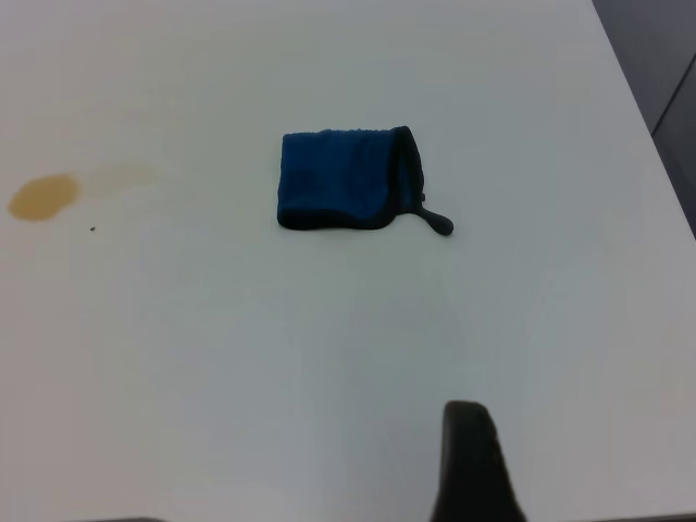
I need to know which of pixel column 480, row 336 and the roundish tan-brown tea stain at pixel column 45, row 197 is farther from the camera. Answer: roundish tan-brown tea stain at pixel column 45, row 197
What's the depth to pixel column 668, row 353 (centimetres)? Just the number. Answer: 49.6
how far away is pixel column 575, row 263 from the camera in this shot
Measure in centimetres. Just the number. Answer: 54.1
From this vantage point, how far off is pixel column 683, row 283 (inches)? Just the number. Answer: 20.9
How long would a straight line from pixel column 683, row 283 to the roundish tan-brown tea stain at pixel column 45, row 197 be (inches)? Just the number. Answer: 21.3
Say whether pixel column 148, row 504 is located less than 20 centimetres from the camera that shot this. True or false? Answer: false
